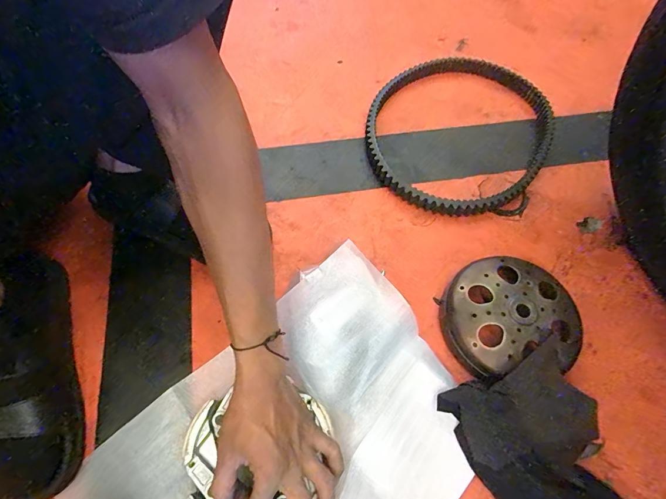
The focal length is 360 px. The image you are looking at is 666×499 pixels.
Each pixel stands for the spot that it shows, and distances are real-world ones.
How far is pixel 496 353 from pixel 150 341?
0.40 m

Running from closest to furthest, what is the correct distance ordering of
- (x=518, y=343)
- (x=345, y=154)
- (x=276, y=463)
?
(x=276, y=463) → (x=518, y=343) → (x=345, y=154)

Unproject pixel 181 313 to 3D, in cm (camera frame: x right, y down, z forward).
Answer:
(-19.0, 8.1, 45.0)

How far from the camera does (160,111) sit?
244 mm

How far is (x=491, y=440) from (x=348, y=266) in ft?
0.78

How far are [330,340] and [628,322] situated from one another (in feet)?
1.30

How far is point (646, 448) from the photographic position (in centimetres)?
40.6

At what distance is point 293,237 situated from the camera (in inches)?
19.55

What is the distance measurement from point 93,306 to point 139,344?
7.8 cm

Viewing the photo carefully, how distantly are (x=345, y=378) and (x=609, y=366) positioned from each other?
0.34 m

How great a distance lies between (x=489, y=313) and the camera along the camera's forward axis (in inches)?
16.18

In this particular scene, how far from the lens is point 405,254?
49.8 cm

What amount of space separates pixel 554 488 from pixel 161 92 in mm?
483

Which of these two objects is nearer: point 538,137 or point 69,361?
point 69,361

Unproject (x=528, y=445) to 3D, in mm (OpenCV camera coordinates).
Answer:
(197, 198, 363)

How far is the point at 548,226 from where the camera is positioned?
53.8cm

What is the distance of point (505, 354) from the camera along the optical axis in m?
0.39

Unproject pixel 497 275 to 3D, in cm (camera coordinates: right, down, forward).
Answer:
(20.0, 3.2, 43.7)

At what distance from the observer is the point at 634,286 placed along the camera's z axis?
0.50m

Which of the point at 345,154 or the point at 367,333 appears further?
the point at 345,154

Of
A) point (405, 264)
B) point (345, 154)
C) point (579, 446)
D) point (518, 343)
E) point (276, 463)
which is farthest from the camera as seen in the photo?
point (345, 154)

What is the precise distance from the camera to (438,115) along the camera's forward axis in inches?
24.19

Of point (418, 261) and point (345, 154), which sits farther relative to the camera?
point (345, 154)
